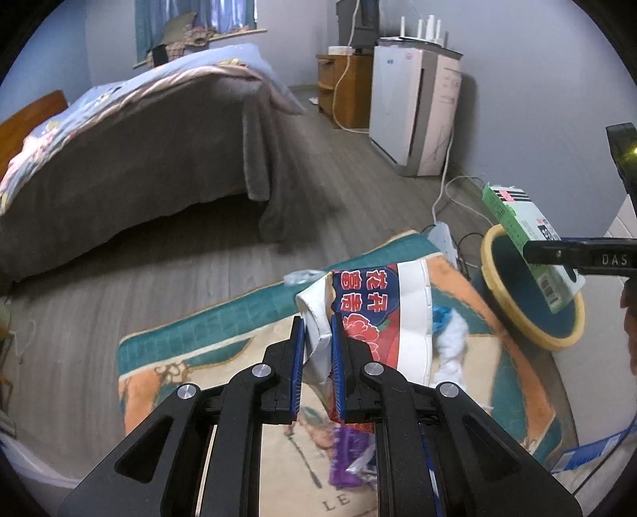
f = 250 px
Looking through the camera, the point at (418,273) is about 12.1 cm away.
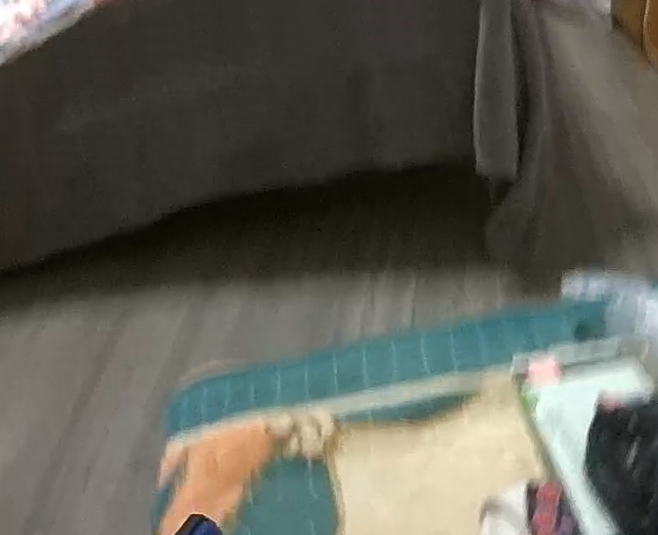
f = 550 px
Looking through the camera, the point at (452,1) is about 59.4 cm away.
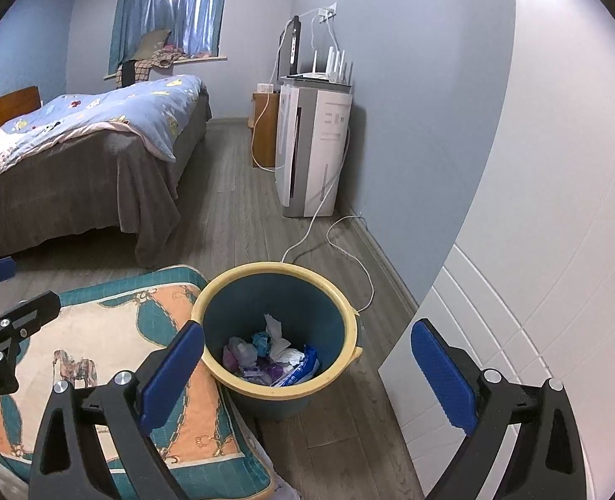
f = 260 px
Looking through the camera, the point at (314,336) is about 51.0 cm away.
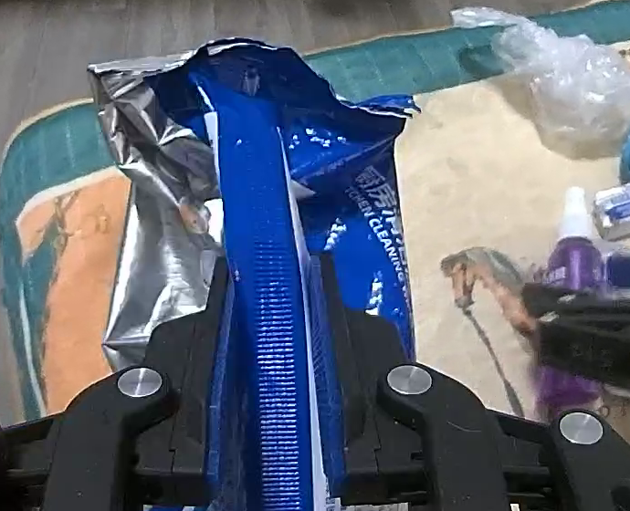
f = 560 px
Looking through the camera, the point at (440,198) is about 31.6 cm away.
